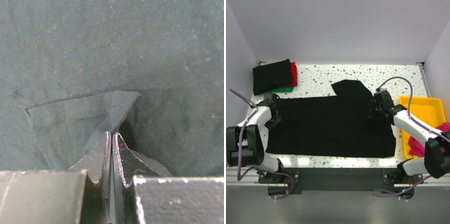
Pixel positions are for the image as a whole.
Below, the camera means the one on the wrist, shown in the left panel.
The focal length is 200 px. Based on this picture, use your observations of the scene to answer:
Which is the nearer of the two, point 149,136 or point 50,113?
point 149,136

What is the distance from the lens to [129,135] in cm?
22.0

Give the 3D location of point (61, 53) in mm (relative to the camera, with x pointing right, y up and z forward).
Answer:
(-54, 63, 216)

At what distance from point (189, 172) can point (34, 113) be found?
0.630 feet

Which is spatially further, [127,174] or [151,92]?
[151,92]

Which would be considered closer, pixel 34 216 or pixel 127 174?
pixel 34 216

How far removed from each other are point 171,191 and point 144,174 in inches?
1.85

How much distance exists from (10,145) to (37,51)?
0.135m

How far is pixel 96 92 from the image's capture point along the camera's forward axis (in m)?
0.218

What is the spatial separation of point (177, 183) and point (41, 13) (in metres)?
0.229

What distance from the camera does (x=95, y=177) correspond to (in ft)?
0.239

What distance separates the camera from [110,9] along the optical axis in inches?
7.53

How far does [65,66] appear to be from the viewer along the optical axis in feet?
0.720

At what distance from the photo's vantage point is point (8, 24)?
0.736 feet

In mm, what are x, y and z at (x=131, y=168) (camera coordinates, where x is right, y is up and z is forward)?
(8, -24, 84)

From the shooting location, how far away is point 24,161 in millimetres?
274

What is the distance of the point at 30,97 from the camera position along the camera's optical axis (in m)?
0.242
